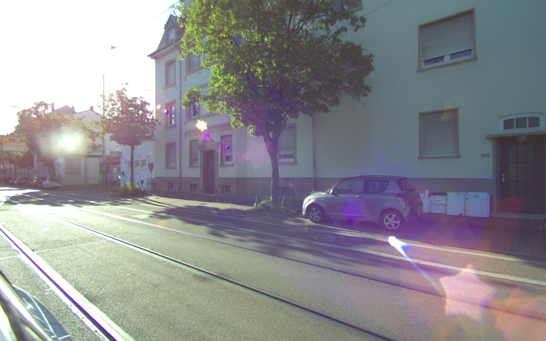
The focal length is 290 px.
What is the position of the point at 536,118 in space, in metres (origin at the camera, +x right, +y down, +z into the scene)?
(7.91, -1.53, 8.73)

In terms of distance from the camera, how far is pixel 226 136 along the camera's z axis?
1729 cm

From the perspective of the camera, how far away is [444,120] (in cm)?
1027

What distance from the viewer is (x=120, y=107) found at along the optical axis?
20393 mm

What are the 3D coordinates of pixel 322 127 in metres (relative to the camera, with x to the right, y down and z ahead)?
(2.28, -1.93, 13.36)

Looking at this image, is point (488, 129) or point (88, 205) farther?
point (88, 205)

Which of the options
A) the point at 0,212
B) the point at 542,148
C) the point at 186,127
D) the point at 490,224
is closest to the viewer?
the point at 490,224

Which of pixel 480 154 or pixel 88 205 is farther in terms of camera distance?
pixel 88 205

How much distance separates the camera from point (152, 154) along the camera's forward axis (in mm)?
24098

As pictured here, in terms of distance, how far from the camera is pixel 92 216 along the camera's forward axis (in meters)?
10.9

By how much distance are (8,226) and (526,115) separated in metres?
16.1

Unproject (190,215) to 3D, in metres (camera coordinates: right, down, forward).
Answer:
(-3.40, 1.77, 11.70)

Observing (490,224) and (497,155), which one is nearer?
(490,224)

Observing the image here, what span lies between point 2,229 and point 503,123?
15508 millimetres

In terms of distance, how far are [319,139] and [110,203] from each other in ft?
42.2

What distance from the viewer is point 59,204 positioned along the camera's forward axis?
52.2 feet

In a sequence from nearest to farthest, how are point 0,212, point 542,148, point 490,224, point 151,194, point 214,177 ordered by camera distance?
point 490,224
point 542,148
point 0,212
point 214,177
point 151,194

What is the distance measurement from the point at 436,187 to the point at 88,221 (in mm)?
12252

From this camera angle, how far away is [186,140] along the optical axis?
66.4ft

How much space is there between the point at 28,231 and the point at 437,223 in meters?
11.7

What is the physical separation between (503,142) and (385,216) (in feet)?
16.8

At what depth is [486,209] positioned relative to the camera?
29.7ft

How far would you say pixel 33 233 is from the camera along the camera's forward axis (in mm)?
7586
